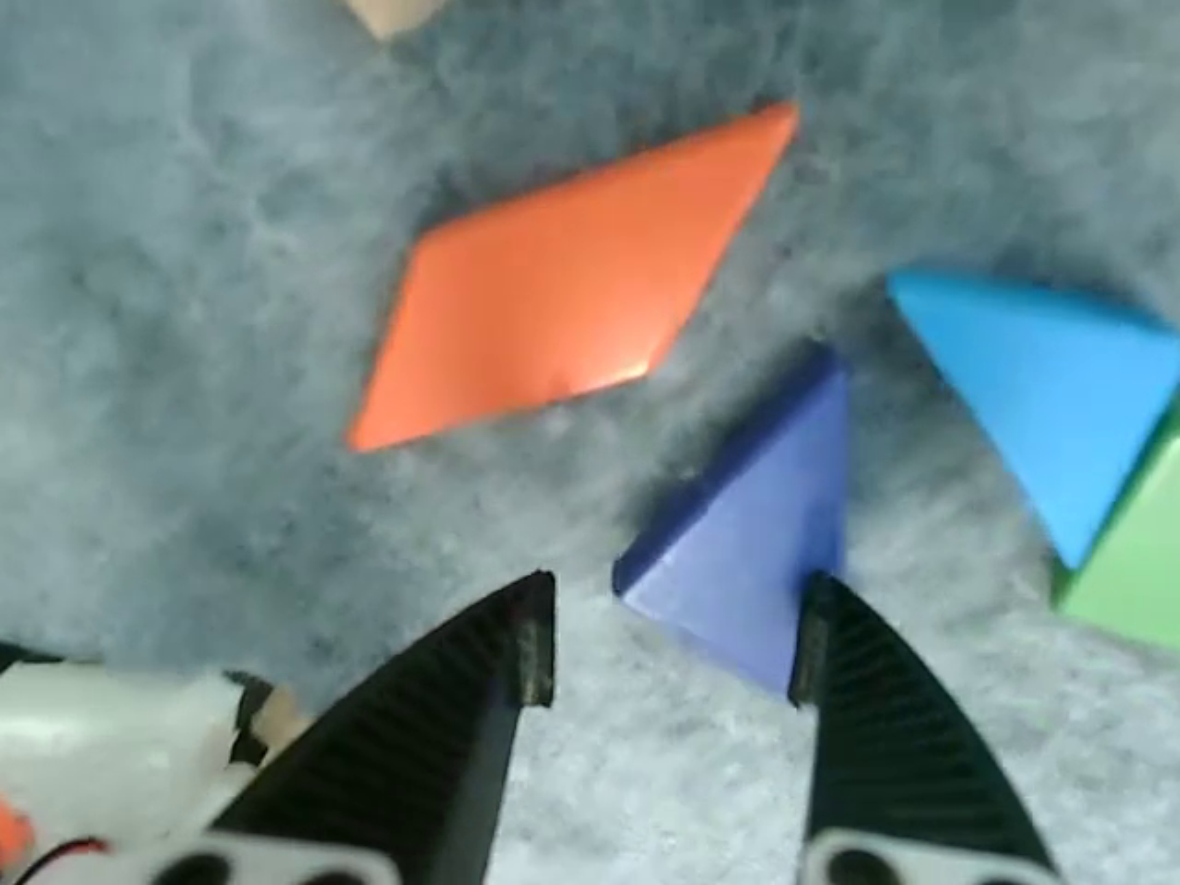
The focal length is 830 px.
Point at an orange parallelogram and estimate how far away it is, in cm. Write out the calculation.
Position in the image: (550, 295)
Edges: (541, 190), (611, 385)
Apparent span = sqrt((611 - 541)**2 + (385 - 190)**2) = 207 px
Actual span ~ 2.6 cm
Depth = focal length * actual span / apparent span = 830 * 2.6 / 207 = 10.4 cm
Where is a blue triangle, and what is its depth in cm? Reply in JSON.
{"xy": [1066, 377], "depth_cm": 9.8}
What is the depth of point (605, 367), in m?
0.107
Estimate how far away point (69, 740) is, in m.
0.155
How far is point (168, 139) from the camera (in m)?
0.111
